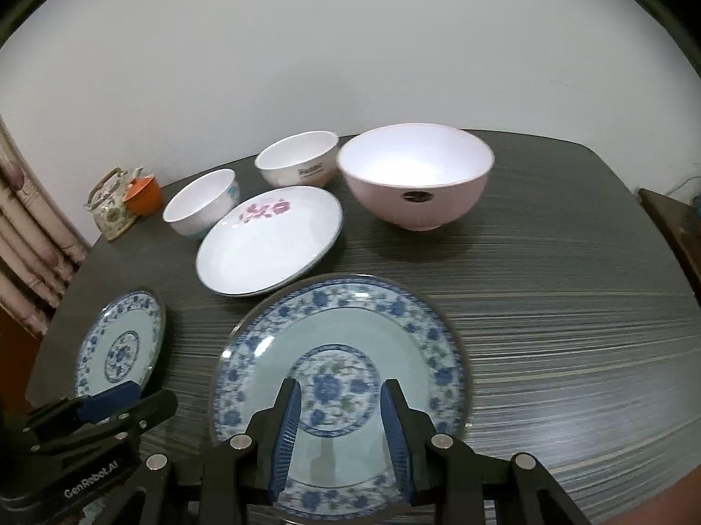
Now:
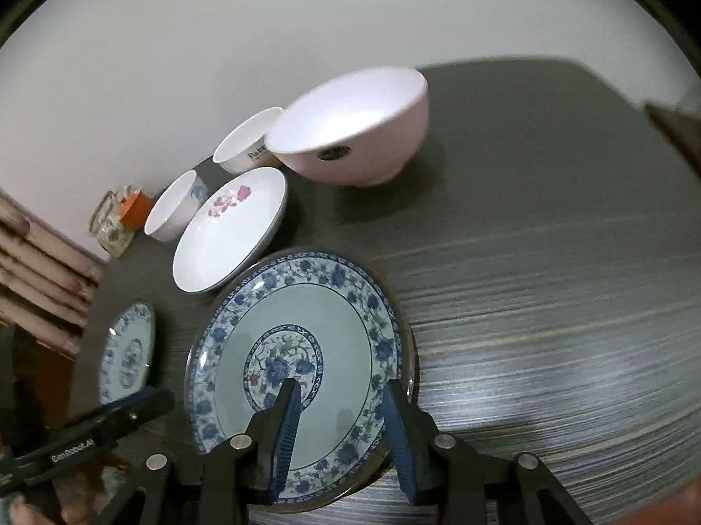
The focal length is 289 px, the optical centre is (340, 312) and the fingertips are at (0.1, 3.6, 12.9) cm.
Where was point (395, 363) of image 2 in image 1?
[455, 388]
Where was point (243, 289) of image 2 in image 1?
[289, 302]
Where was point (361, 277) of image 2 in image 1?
[423, 311]
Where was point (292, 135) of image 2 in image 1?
[367, 167]
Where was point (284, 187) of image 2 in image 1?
[339, 212]
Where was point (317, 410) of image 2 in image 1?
[373, 429]
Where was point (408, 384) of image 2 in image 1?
[469, 407]
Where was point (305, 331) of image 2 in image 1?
[360, 353]
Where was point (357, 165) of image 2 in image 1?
[428, 211]
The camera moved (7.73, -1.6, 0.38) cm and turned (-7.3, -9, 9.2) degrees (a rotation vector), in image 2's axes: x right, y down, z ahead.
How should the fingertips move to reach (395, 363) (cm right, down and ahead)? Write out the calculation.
Same point in image 1: (455, 388)
Lens distortion: too large to triangulate
Estimated depth ≈ 16.3 cm
Right of the camera = (x − centre x) × depth ÷ focal length = (395 − 340) × 16.3 ÷ 289 = 3.1 cm
Down from the camera = (y − centre y) × depth ÷ focal length = (363 − 312) × 16.3 ÷ 289 = 2.9 cm
From the fingertips = (right, down, depth) − fingertips = (3.1, 2.9, 16.3) − (0.1, 3.6, 12.9) = (3.0, -0.7, 3.4) cm
Between the fingers? no
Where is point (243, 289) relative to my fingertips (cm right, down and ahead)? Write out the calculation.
Same point in image 1: (289, 302)
Lens distortion: small
Without the rotation = (289, 302) rotated by (7.3, 9, -9.2) degrees = (331, 270)
Parallax in x = 331 − 243 = 88 px
Pixels from centre = 331 − 340 = -9 px
Depth = (focal length × move right − pixels from centre × move ahead) ÷ parallax = (289 × 7.73 − (-9) × 0.38) ÷ 88 = (2233.97 − (-3.42)) ÷ 88 = 2237.39 ÷ 88 = 25.4 cm
Right of the camera ≈ -8.9 cm
Down from the camera ≈ -2.1 cm
From the fingertips = (right, down, depth) − fingertips = (-8.9, -2.1, 25.4) − (0.1, 3.6, 12.9) = (-9.0, -5.7, 12.5) cm
Between the fingers? no
